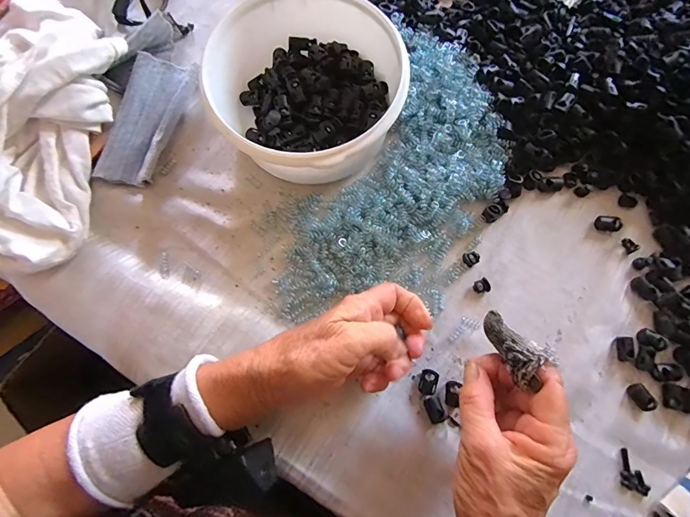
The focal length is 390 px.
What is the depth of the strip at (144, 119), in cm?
35.6
